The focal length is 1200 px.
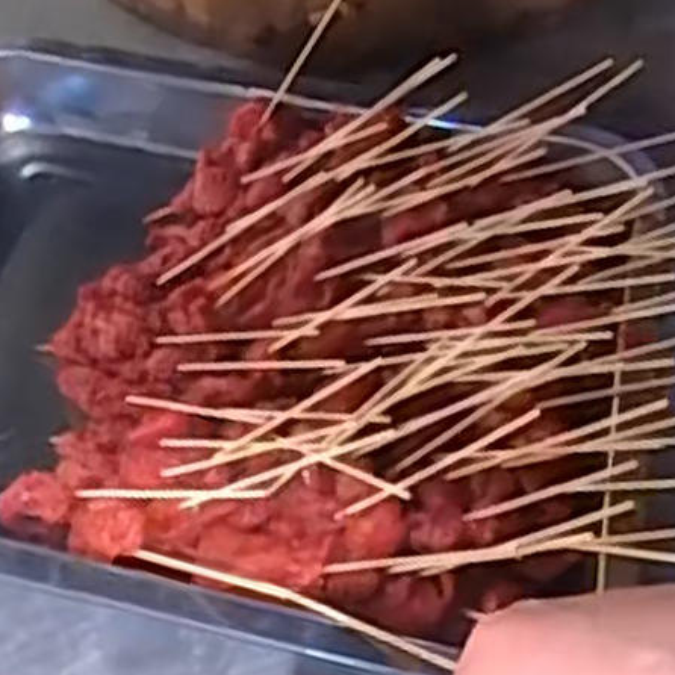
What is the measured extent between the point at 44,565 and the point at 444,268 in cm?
19.8

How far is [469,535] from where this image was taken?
44.1 cm

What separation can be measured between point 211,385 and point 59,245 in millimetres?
119

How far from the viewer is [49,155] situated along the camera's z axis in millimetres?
602

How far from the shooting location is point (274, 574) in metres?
0.434

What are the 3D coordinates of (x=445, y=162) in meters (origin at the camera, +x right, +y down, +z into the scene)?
(0.048, -0.078, 0.533)

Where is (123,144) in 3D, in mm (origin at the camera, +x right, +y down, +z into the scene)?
(-108, -97, 597)

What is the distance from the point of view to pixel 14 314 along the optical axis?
0.542m

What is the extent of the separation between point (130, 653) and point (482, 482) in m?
0.144

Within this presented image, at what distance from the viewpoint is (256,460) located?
46.3 centimetres

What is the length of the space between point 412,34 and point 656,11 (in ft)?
0.468

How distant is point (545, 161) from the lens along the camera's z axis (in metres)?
0.540

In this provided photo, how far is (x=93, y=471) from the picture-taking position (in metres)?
0.466

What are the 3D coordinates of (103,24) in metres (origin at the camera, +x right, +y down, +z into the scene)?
(-0.139, -0.185, 0.694)

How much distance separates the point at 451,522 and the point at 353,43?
284 millimetres

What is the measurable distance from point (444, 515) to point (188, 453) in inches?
4.01

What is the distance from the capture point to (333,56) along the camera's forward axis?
2.071ft

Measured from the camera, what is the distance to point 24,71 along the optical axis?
0.581m
